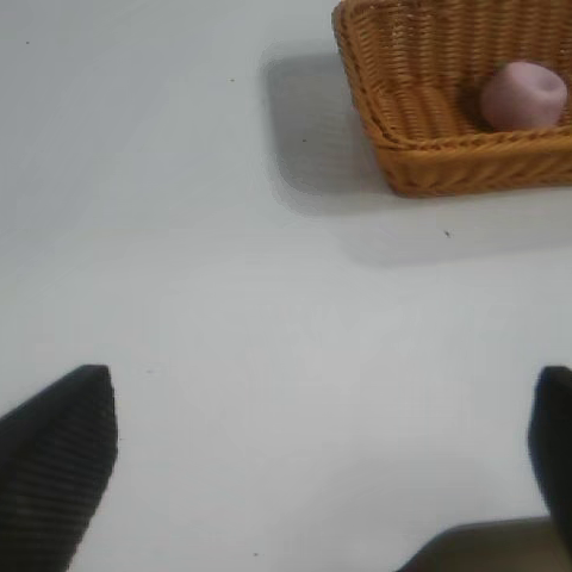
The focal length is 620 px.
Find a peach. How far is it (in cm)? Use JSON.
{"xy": [522, 97], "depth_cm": 44.1}
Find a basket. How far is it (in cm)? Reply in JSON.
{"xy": [513, 167], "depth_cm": 40.5}
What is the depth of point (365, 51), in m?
0.470
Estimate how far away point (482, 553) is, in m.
0.302
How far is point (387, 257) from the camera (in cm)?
40.7
